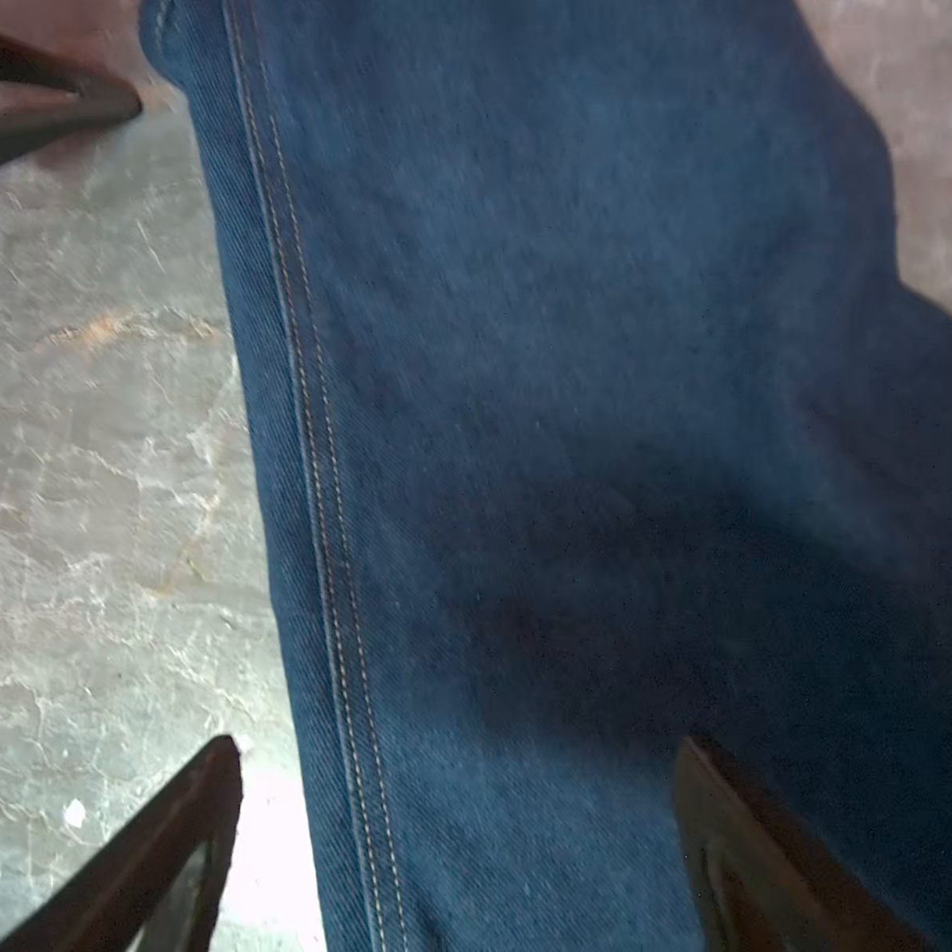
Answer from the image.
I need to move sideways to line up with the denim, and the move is 6.3 cm to the right.
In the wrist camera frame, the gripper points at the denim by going up.
